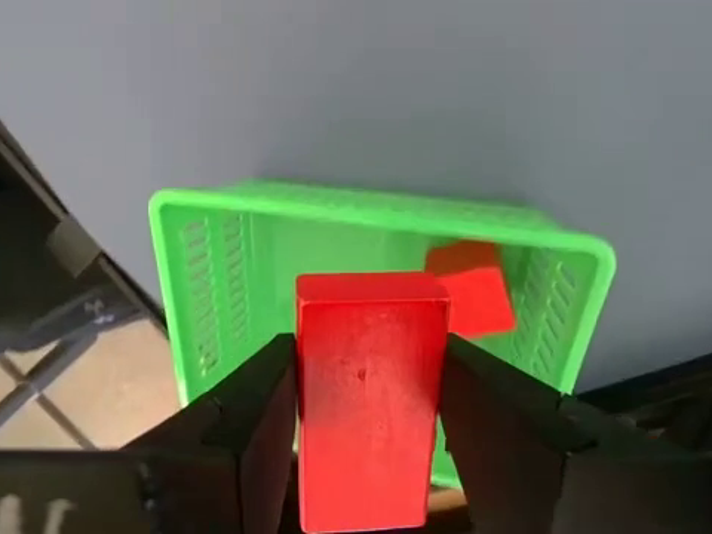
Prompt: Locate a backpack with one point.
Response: Backpack not found.

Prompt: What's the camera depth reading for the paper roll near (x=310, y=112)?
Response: Not in this picture.

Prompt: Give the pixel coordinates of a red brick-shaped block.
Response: (x=371, y=389)

